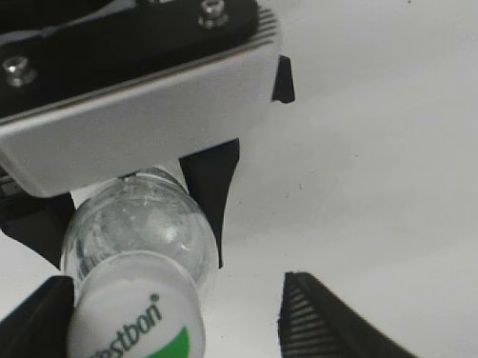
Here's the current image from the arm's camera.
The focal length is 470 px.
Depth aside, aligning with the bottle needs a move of 0.009 meters left and 0.019 meters up.
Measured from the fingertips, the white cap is 0.027 meters away.
